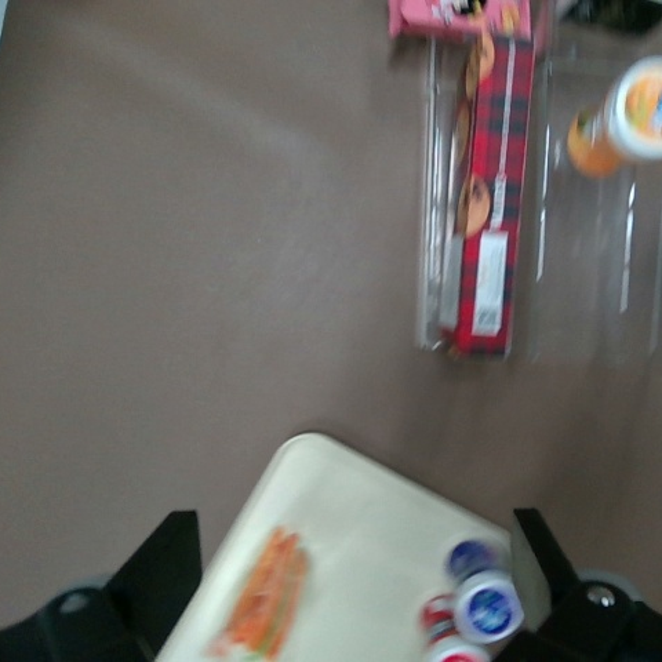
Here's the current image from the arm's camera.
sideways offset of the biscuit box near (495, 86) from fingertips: 8.2 cm right.
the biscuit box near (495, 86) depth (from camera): 38.3 cm.
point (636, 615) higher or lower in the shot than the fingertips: Lower.
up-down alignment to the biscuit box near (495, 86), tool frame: 20.1 cm up.
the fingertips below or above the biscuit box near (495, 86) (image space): Below.
